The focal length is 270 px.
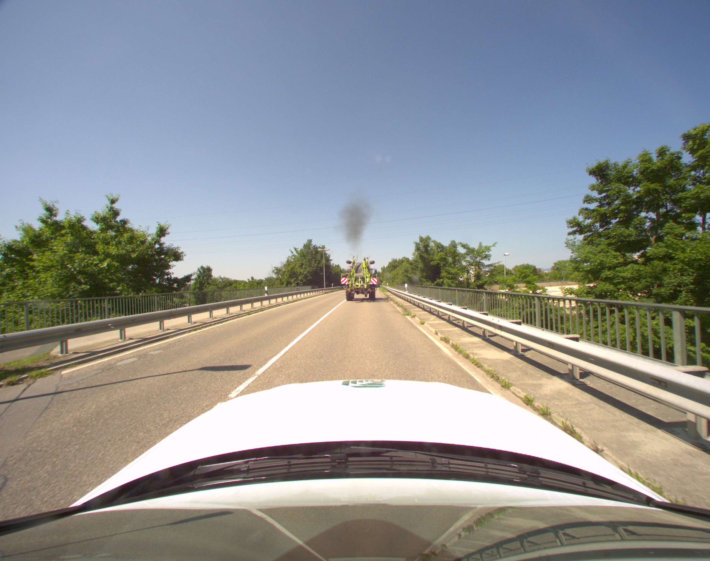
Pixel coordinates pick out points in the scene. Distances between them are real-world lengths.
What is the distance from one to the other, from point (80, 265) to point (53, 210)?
6173 millimetres

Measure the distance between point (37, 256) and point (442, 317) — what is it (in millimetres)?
18186

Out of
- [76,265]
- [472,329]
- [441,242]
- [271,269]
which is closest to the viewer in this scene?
[472,329]

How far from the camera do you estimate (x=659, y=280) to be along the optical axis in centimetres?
1319

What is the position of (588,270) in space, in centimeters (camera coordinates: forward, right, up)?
(1721, 1481, 53)

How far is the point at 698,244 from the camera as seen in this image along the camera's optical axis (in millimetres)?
11062

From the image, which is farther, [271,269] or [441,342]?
[271,269]

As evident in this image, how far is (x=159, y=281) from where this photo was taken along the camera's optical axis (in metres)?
16.1

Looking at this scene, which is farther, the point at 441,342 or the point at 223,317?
the point at 223,317

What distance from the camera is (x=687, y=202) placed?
13.0m

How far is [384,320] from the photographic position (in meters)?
10.2

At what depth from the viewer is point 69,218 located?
14342mm

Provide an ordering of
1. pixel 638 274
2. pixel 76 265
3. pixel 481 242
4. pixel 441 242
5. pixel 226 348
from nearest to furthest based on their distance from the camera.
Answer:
pixel 226 348
pixel 76 265
pixel 638 274
pixel 481 242
pixel 441 242

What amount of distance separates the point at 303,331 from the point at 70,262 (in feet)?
41.1

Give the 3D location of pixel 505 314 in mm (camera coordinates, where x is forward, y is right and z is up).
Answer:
(7085, 3888, -941)

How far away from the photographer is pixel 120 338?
7.72 m

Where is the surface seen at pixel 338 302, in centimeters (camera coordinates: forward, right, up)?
(1971, -158, -172)

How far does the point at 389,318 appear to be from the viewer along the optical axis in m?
10.9

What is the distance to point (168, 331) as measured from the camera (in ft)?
28.0

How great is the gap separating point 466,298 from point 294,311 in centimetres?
858

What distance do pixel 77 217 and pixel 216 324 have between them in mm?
12635

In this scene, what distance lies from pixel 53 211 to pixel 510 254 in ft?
110

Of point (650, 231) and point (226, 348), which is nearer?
point (226, 348)
